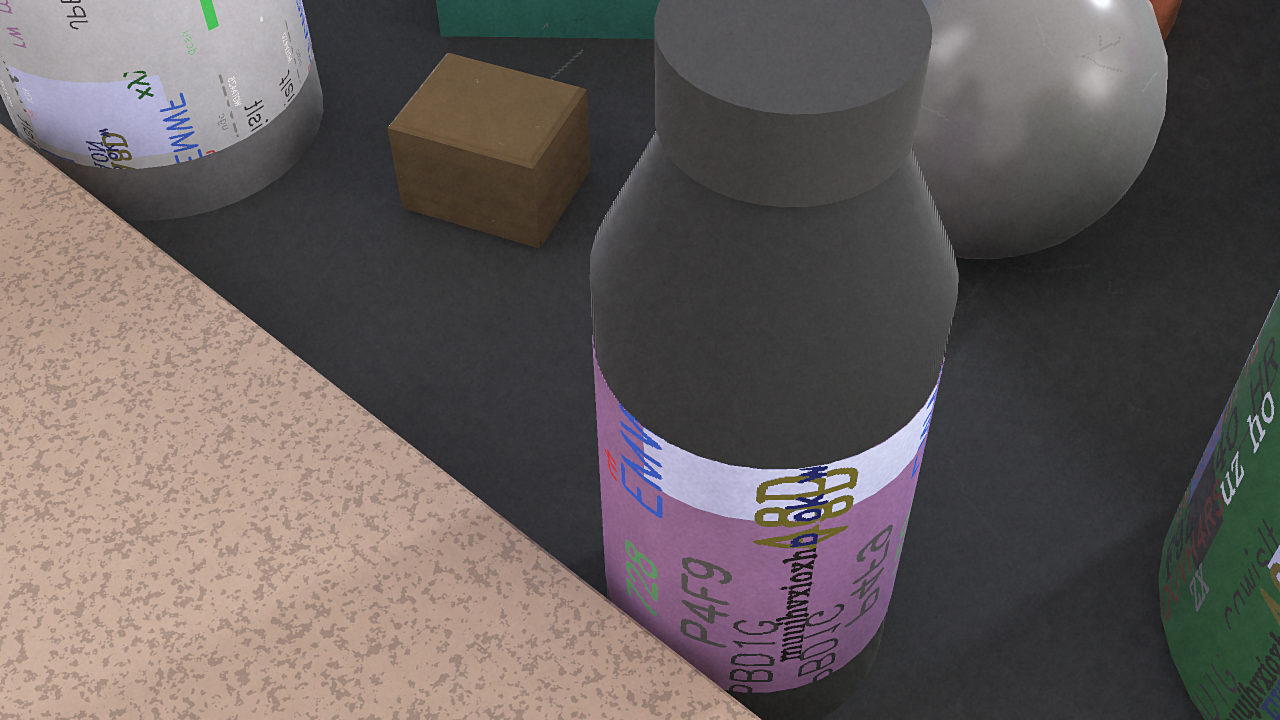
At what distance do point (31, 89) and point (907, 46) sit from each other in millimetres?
204

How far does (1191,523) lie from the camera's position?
0.232m

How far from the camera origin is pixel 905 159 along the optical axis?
16.9cm

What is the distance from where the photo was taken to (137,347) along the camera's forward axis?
0.256m

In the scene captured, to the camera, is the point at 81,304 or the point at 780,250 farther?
the point at 81,304

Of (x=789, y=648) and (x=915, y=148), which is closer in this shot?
(x=789, y=648)

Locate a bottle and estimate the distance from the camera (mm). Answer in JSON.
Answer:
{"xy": [771, 342], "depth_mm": 169}

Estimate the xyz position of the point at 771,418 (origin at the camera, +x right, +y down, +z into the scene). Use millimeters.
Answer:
(16, 7, 174)

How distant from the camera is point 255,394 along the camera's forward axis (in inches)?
9.80

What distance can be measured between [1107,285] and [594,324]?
15.1 centimetres

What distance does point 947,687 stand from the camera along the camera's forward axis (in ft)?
0.796

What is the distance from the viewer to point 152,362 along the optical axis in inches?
9.99

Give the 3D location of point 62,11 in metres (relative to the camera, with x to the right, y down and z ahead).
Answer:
(-0.108, -0.065, 0.275)

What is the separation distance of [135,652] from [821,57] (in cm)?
13.5

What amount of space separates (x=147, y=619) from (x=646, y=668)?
75mm

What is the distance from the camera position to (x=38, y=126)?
0.992 ft

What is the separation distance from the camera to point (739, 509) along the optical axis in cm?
18.9

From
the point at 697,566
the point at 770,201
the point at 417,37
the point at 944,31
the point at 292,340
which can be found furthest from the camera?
the point at 417,37
